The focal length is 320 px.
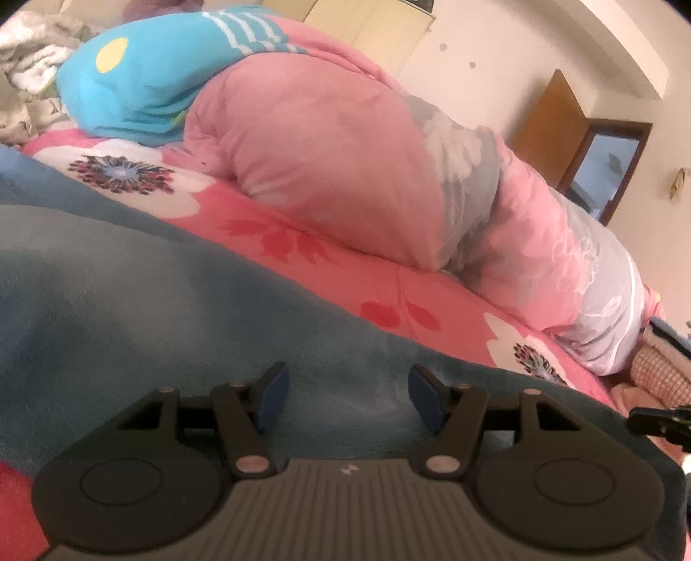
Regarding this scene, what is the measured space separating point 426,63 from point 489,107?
23.40 inches

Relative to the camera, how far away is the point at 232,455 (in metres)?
0.06

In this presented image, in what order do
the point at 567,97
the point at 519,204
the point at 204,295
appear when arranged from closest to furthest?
the point at 204,295 → the point at 519,204 → the point at 567,97

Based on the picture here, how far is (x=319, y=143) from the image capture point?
336 millimetres

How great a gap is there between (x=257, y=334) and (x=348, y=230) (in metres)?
0.25

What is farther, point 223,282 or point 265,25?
point 265,25

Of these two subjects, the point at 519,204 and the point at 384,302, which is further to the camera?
the point at 519,204

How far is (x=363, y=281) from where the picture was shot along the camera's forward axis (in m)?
0.35

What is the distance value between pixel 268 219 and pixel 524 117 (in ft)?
8.59

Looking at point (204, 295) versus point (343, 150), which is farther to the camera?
point (343, 150)

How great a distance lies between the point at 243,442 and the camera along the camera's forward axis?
0.07 m

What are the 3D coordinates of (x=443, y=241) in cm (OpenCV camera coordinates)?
(13.9, -7.9, 44.9)

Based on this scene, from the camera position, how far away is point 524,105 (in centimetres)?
196.2

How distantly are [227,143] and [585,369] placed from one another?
30.23 inches

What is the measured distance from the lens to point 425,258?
45.1 cm

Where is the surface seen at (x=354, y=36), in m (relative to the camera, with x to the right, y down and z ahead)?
(0.042, -1.584, 1.493)

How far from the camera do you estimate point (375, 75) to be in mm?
434

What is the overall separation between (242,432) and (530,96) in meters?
2.88

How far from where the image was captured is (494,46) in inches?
67.45

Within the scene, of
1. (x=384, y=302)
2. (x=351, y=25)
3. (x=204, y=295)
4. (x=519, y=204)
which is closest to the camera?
(x=204, y=295)

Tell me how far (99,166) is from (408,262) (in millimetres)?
426

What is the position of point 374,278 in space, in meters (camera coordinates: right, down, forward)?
(0.031, -0.020, 0.374)

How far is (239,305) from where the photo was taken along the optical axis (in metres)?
0.18
